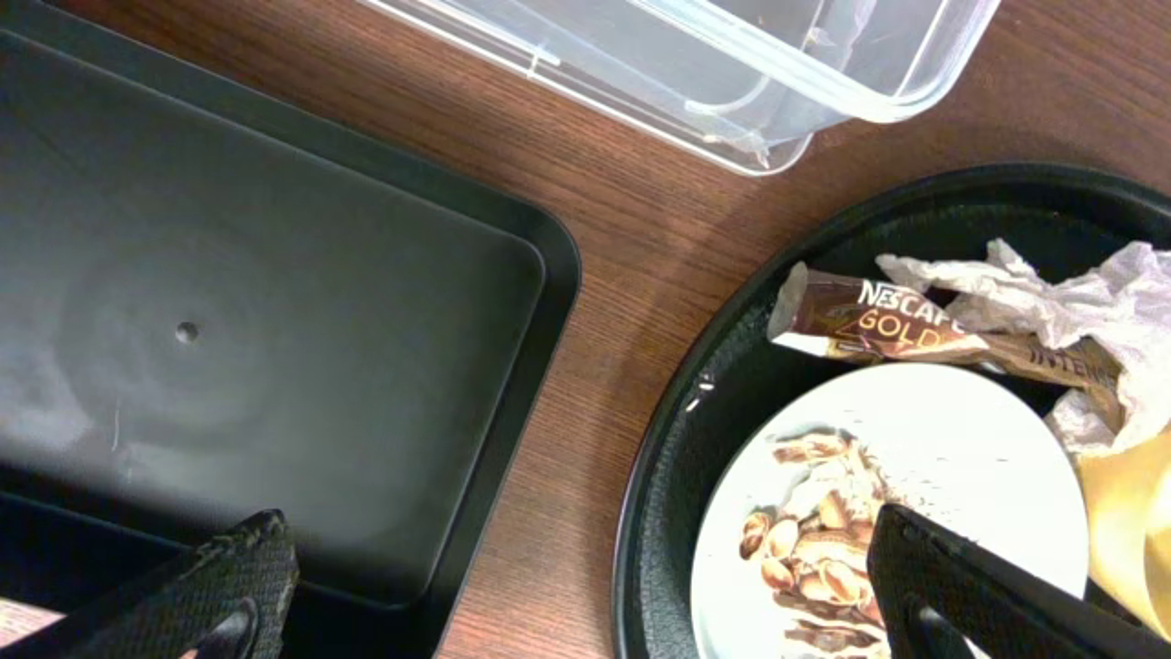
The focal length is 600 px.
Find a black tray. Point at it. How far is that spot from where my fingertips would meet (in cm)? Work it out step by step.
Where the fingertips would meet: pixel (581, 540), depth ~ 9.5 cm
Black tray: pixel (286, 301), depth ~ 23.8 cm
Ahead = object depth - fingertip depth = 23.8 - 9.5 = 14.3 cm
Right of the fingertips ~ -12.0 cm
Down from the fingertips ~ -4.5 cm
Total distance = sqrt(ahead**2 + right**2 + down**2) = sqrt(14.3**2 + (-12.0)**2 + (-4.5)**2) = 19.2 cm
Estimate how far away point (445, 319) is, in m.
0.247
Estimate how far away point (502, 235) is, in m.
0.248
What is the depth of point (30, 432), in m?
0.228
